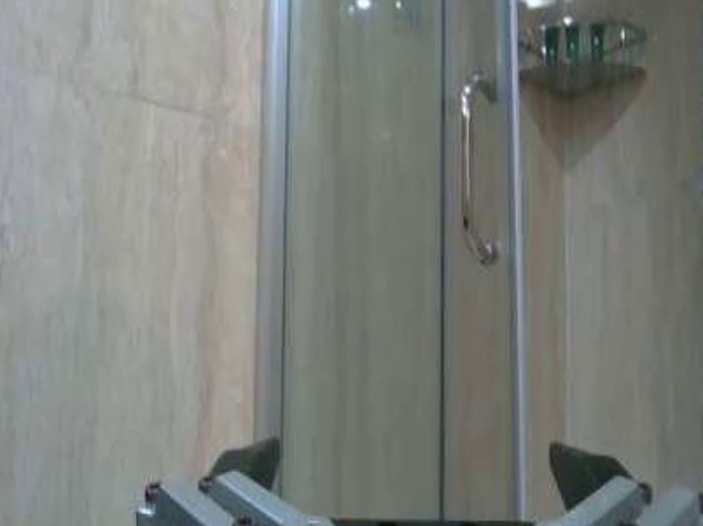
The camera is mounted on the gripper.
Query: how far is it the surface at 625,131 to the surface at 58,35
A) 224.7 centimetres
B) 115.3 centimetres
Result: B
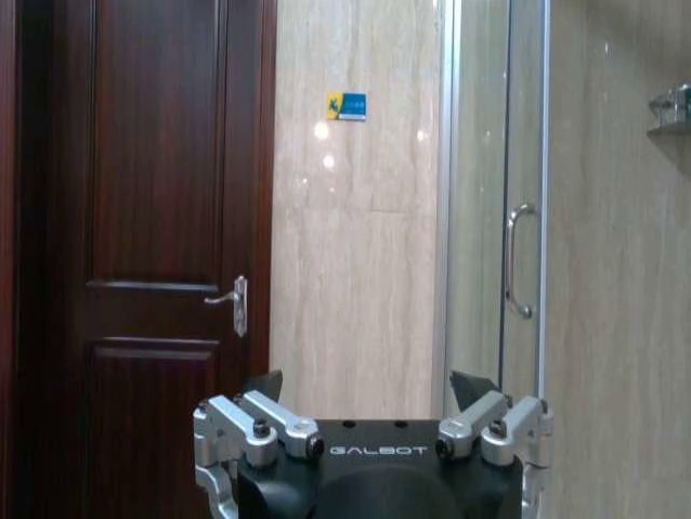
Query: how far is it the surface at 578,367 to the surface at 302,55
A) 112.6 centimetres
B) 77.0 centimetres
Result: A
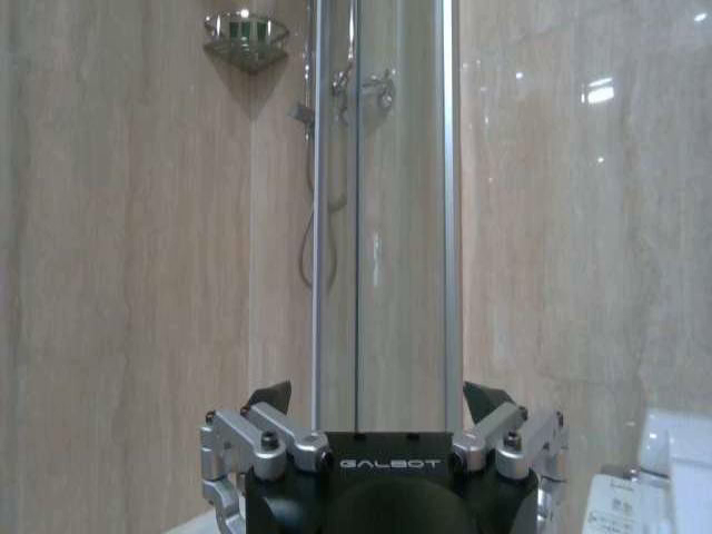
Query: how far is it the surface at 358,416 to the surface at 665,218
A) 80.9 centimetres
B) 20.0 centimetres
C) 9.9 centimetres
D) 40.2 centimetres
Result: A
